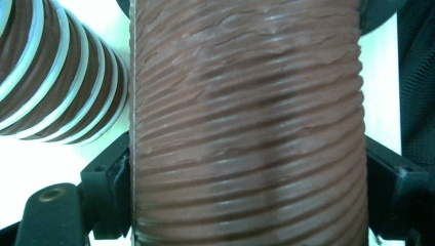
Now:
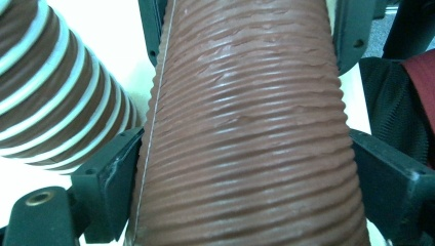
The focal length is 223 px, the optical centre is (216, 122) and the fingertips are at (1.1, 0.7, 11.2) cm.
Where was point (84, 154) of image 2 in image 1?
[73, 126]
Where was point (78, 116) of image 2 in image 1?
[54, 87]
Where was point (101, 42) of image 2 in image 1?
out of view
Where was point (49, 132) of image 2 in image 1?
[25, 109]
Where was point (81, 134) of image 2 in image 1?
[63, 107]
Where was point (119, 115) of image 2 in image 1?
[105, 79]
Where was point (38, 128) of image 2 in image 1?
[9, 106]
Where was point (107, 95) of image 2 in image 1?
[85, 59]
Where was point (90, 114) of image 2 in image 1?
[69, 83]
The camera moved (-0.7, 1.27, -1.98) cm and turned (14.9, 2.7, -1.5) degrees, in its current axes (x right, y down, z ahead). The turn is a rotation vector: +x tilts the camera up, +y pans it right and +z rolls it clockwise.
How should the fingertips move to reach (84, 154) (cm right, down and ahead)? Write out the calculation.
In image 1: (73, 126)
Lens distortion: small
Without the rotation = (73, 126) rotated by (-14.9, -2.7, 1.5) degrees = (51, 183)
Shift in x = 51 − 84 = -33 px
Pixels from centre = 51 − 216 = -165 px
Depth = (focal length × move right − pixels from centre × move ahead) / shift = (223 × (-0.7) − (-165) × (-1.98)) / (-33) = (-156.1 − 326.7) / (-33) = -482.8 / (-33) = 14.6 cm
Right of the camera = (x − centre x) × depth / focal length = (84 − 216) × 14.6 / 223 = -8.6 cm
Down from the camera = (y − centre y) × depth / focal length = (154 − 122) × 14.6 / 223 = 2.1 cm
Offset = (right, down, depth) − fingertips = (-8.6, 2.1, 14.6) − (1.1, 0.7, 11.2) = (-9.7, 1.4, 3.4) cm
Between the fingers? no
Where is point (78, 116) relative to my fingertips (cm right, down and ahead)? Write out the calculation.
In image 1: (54, 87)
Lens distortion: small
Without the rotation = (54, 87) rotated by (-14.9, -2.7, 1.5) degrees = (39, 141)
Shift in x = 39 − 78 = -39 px
Pixels from centre = 39 − 216 = -177 px
Depth = (focal length × move right − pixels from centre × move ahead) / shift = (223 × (-0.7) − (-177) × (-1.98)) / (-39) = (-156.1 − 350.46) / (-39) = -506.56 / (-39) = 13.0 cm
Right of the camera = (x − centre x) × depth / focal length = (78 − 216) × 13.0 / 223 = -8.0 cm
Down from the camera = (y − centre y) × depth / focal length = (116 − 122) × 13.0 / 223 = -0.3 cm
Offset = (right, down, depth) − fingertips = (-8.0, -0.3, 13.0) − (1.1, 0.7, 11.2) = (-9.1, -1.0, 1.8) cm
Between the fingers? no
